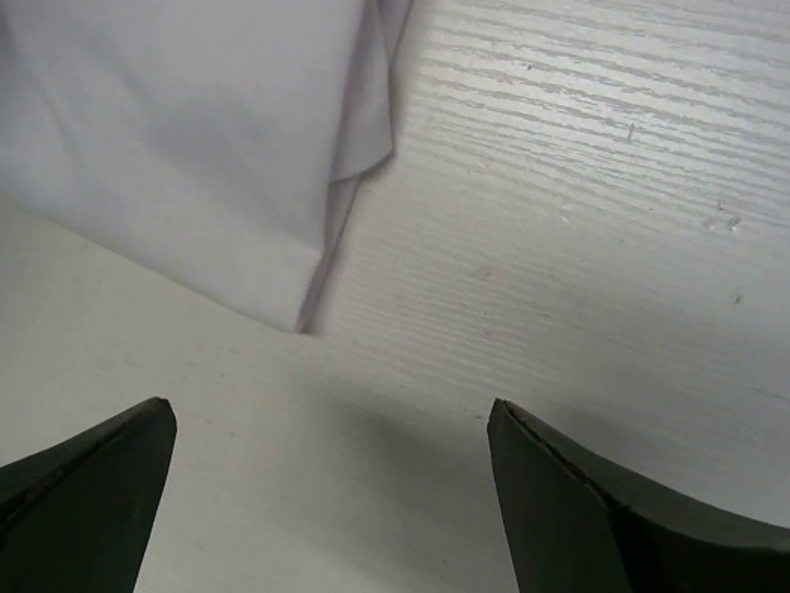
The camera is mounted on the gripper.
Q: For the white cloth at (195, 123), what's the left/right correction for the gripper in inches?
A: left: 2.4 in
Q: What's the approach distance from the fingertips to the white cloth in inches?
A: 5.6 in
